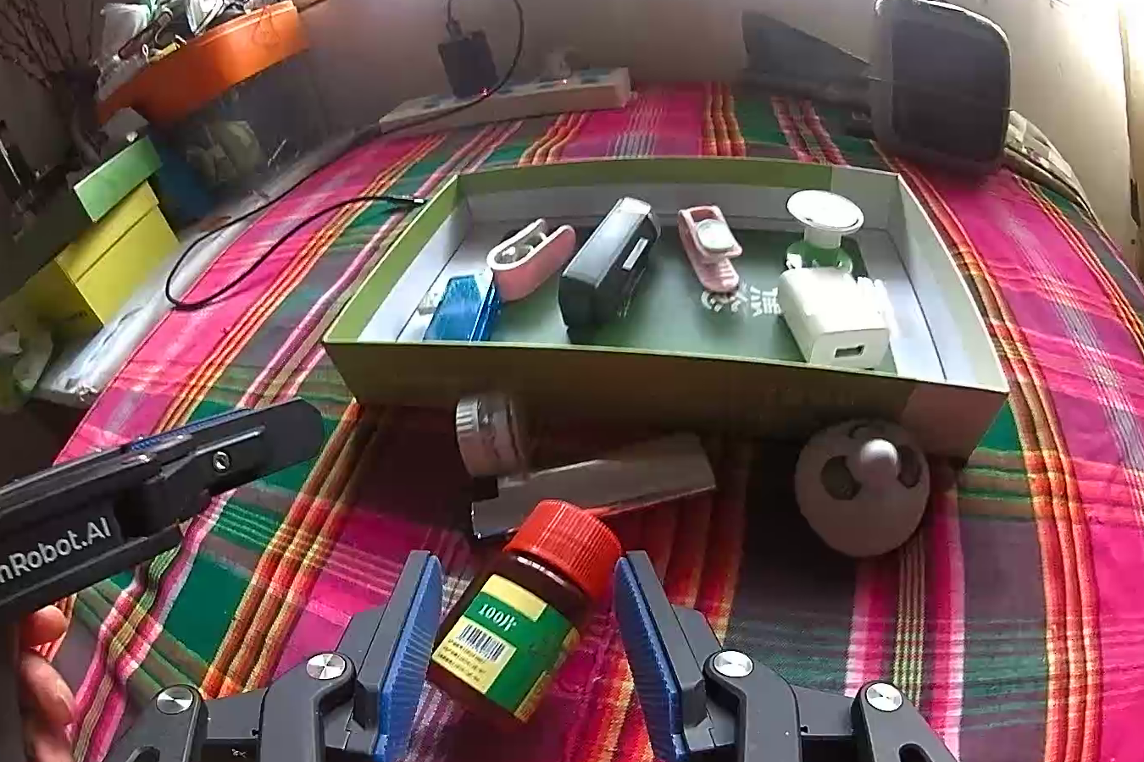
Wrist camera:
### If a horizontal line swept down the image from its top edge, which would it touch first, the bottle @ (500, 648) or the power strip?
the power strip

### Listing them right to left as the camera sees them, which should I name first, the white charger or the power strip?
the white charger

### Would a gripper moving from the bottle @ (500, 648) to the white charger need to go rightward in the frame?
yes

